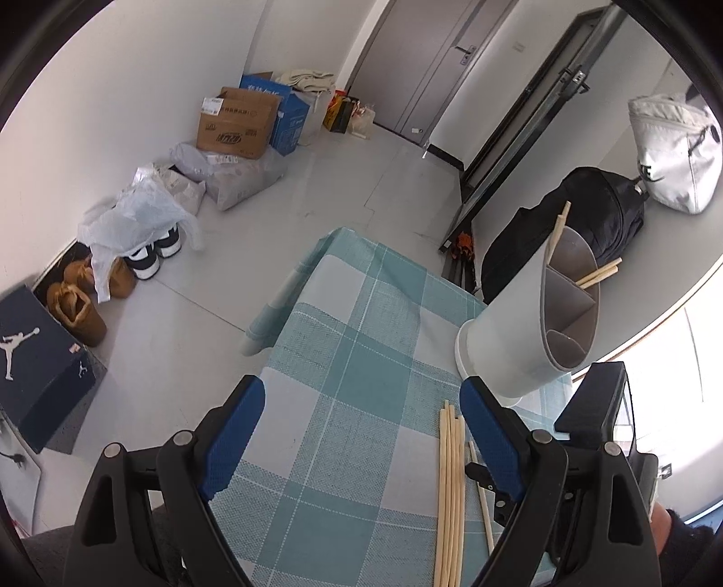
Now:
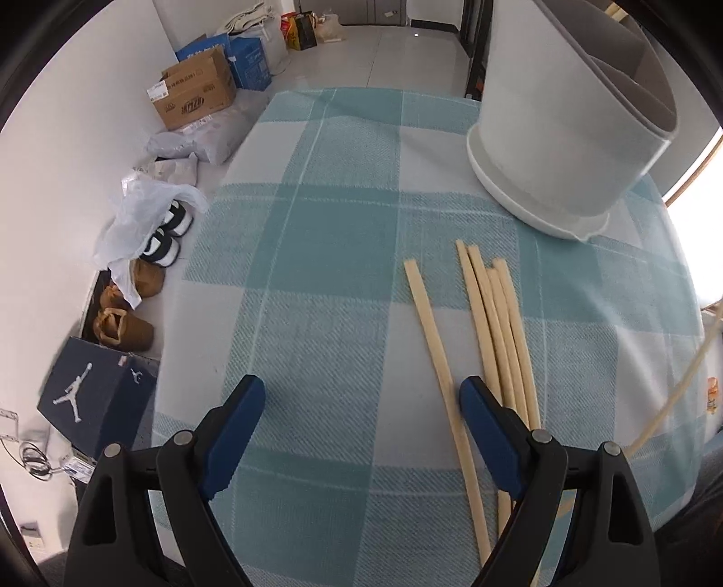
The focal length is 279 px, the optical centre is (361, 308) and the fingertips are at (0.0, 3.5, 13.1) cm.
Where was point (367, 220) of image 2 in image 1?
[394, 373]
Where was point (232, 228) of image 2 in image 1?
[314, 345]
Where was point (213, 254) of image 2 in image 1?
[299, 359]
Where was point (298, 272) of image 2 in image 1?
[354, 394]
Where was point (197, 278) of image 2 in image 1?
[286, 372]
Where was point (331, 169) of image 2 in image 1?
[378, 328]
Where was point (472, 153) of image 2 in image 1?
[459, 347]
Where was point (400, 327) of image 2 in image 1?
[403, 439]
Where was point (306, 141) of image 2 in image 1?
[364, 294]
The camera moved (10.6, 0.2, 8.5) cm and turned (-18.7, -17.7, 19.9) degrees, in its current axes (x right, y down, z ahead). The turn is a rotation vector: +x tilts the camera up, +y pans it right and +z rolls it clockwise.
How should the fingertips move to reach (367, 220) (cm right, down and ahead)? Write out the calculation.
Match in image 1: (394, 373)
Lens distortion: small
Corrected for the turn = (394, 373) rotated by (18.7, 17.7, -19.9) degrees = (492, 251)
Disparity in x = 492 - 367 = 125 px
Pixels from centre = 492 - 361 = 131 px
Depth = (focal length × move right - pixels from centre × move ahead) / disparity = (279 × 10.6 - 131 × 8.5) / 125 = (2957.4 - 1113.5) / 125 = 1843.9 / 125 = 14.8 cm
Right of the camera ≈ 0.4 cm
Down from the camera ≈ -4.8 cm
From the fingertips = (right, down, depth) - fingertips = (0.4, -4.8, 14.8) - (0.0, 3.5, 13.1) = (0.4, -8.3, 1.7) cm
Between the fingers? no
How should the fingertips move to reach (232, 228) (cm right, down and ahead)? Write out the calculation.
Match in image 1: (314, 345)
Lens distortion: too large to triangulate
Estimated depth ≈ 14.7 cm
Right of the camera ≈ -7.5 cm
Down from the camera ≈ -4.7 cm
From the fingertips = (right, down, depth) - fingertips = (-7.5, -4.7, 14.7) - (0.0, 3.5, 13.1) = (-7.5, -8.2, 1.6) cm
Between the fingers? no
